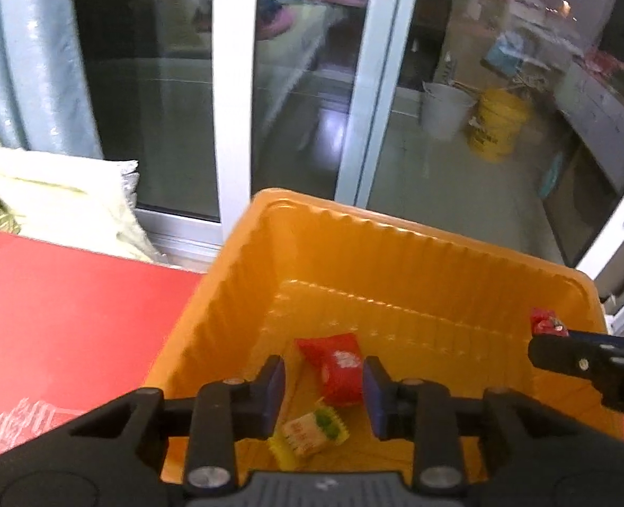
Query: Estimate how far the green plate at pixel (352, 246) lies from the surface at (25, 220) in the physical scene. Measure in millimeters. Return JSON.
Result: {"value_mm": null}
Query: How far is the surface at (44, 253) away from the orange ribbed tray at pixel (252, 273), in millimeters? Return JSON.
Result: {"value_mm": 209}
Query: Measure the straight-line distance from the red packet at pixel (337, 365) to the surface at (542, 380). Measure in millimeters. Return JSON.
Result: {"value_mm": 167}
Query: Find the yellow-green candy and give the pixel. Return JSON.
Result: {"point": [310, 432]}
